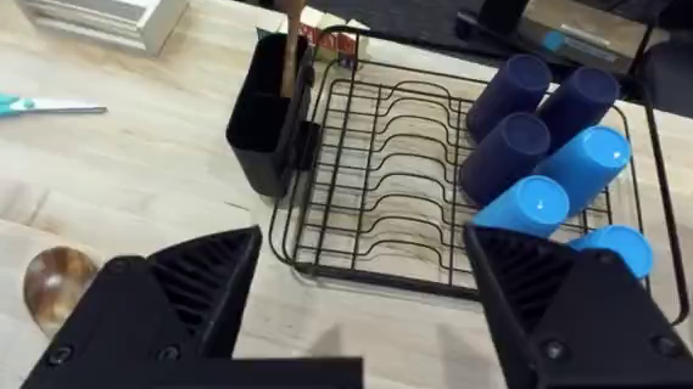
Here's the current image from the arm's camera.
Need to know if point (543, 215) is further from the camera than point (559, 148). No.
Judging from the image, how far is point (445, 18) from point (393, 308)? 168.7 centimetres.
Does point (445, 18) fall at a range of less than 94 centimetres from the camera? No.
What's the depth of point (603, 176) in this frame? 44.7 centimetres.
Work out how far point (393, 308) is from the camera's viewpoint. 48.7 centimetres.
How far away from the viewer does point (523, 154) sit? 43.9 centimetres.
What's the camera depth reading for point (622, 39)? 169.0 centimetres.
